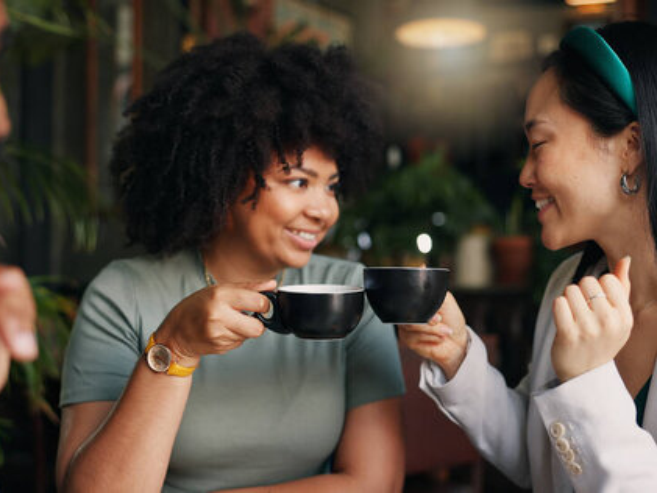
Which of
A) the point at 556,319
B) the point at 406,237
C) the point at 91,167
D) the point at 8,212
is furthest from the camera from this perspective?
the point at 91,167

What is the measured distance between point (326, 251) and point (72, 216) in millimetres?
1477

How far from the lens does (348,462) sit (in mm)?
1175

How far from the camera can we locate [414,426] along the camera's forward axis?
1.38m

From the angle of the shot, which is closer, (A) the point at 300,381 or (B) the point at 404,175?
(A) the point at 300,381

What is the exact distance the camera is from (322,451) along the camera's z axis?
122 centimetres

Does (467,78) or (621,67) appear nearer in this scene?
(621,67)

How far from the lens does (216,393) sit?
3.90ft

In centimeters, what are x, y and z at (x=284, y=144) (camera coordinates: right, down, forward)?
(-8, -19, 128)

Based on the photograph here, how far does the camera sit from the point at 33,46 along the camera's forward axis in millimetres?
2588

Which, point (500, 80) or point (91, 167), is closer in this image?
point (91, 167)

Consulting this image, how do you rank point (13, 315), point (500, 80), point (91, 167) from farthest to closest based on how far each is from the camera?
point (500, 80) → point (91, 167) → point (13, 315)

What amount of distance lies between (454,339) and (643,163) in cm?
40

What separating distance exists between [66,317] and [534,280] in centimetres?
245

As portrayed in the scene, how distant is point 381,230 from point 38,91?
2502 millimetres

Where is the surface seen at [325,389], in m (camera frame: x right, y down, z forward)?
(-0.01, 0.25, 1.24)

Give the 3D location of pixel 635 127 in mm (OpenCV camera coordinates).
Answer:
(460, -179, 1028)

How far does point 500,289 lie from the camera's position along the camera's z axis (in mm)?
3911

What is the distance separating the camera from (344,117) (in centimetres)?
141

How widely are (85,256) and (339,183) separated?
2.49 m

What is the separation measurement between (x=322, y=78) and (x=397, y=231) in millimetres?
2267

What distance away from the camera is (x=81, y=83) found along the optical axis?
4.94 m

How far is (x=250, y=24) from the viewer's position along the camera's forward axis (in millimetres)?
5530
